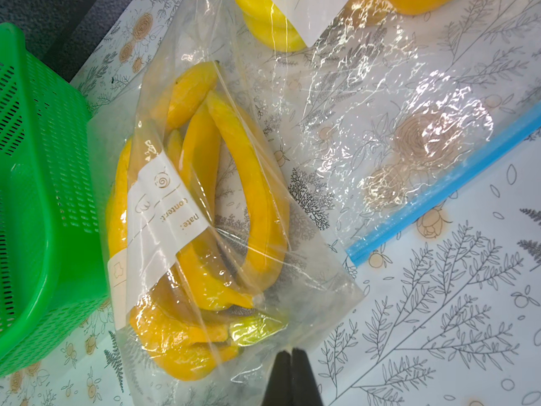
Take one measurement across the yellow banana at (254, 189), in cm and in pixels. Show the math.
Real size ≈ 13.6 cm
Endpoints: (239, 112), (274, 282)
Size in the image = √((274 - 239)² + (282 - 112)²) = 174 px
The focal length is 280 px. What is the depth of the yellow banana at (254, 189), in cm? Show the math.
Distance = focal length × real size / size in the image = 280 × 13.6 / 174 = 21.9 cm
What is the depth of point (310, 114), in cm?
24.9
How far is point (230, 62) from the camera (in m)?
0.289
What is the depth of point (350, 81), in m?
0.239
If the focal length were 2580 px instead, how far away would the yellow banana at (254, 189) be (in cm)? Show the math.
Distance = focal length × real size / size in the image = 2580 × 13.6 / 174 = 201.7 cm
